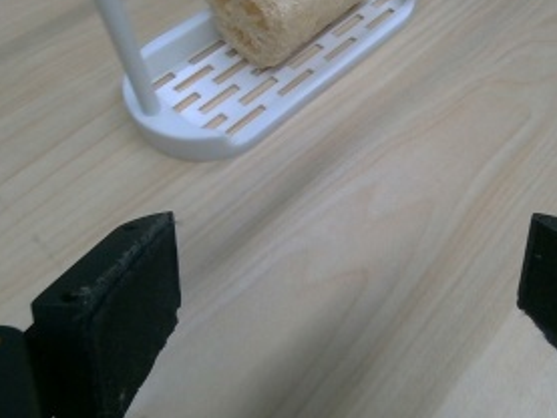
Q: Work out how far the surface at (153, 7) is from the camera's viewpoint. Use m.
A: Around 0.237 m.
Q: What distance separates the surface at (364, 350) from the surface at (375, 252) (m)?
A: Around 0.037 m.
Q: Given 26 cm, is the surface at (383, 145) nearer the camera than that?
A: Yes.
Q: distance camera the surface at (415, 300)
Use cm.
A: Around 15.6 cm.
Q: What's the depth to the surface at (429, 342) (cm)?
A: Around 14.9 cm.
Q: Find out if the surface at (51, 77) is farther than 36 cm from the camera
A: No.
